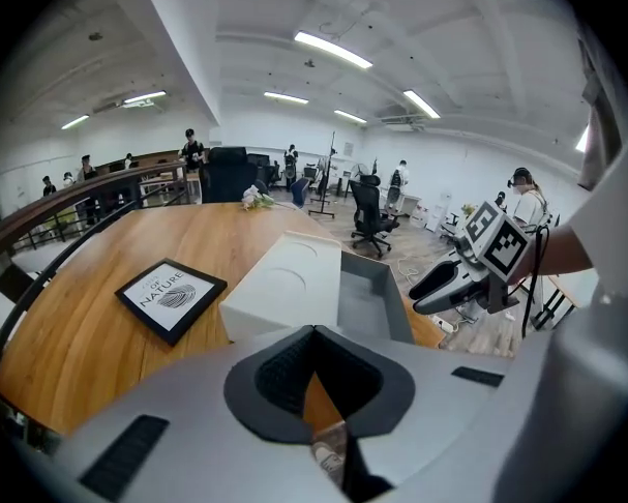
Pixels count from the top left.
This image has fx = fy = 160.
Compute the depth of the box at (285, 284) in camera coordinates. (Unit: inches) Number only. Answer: 8.9
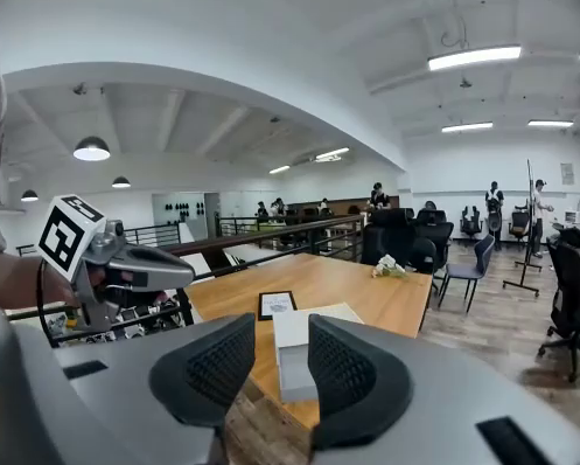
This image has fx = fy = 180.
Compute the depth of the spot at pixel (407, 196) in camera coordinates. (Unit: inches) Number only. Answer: 190.6
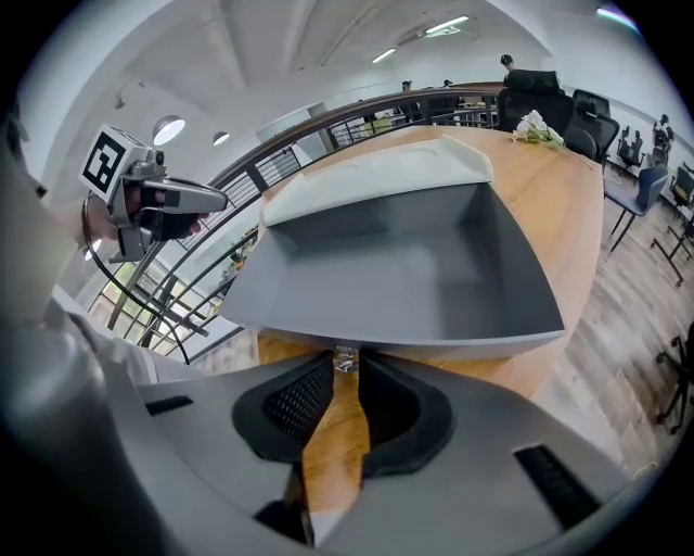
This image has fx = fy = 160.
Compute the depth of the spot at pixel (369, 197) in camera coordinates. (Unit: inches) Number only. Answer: 5.6
